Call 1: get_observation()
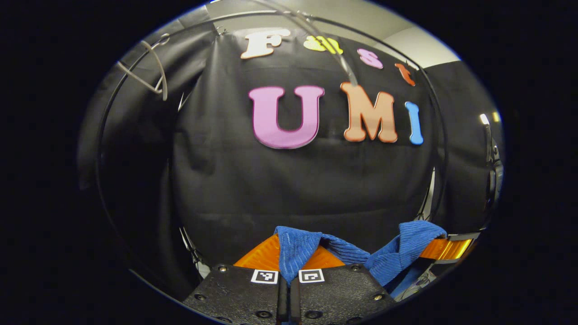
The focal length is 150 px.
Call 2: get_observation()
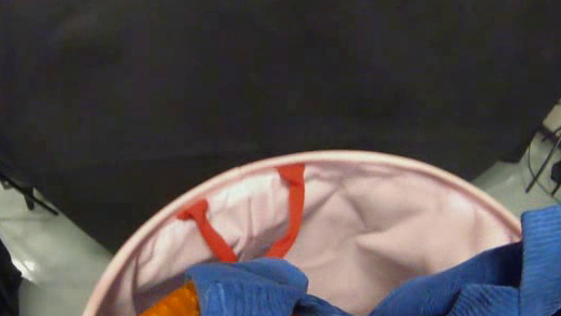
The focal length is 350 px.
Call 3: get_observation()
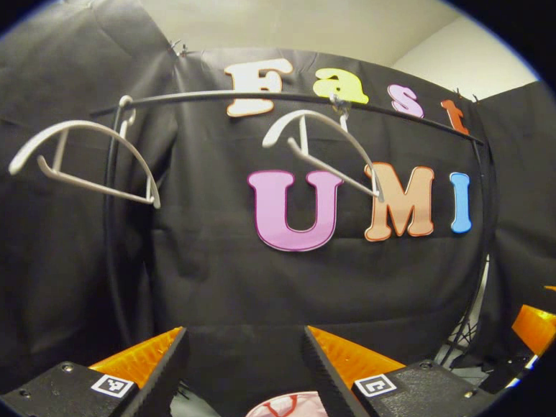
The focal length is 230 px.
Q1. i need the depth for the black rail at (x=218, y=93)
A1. 29.8 centimetres.

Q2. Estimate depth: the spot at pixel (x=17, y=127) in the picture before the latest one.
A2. 40.9 centimetres.

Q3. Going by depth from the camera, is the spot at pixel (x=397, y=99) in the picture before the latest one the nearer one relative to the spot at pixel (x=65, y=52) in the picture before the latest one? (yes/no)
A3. No.

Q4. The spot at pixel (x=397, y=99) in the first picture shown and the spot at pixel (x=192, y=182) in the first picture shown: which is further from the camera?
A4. The spot at pixel (x=397, y=99) in the first picture shown.

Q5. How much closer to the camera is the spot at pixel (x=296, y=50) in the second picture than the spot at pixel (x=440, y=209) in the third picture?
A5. 30.6 centimetres.

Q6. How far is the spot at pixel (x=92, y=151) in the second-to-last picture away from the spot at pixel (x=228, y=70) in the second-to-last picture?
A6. 26.0 centimetres.

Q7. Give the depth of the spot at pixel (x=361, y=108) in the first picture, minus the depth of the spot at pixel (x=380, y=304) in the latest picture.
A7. -18.5 centimetres.

